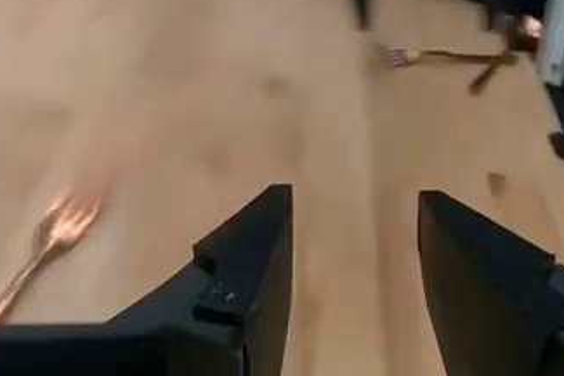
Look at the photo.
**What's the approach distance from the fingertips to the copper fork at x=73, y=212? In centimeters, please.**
15.8

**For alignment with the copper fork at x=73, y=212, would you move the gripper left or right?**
left

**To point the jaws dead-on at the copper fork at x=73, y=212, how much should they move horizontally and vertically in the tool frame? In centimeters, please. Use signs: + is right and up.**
-13.5, -8.4

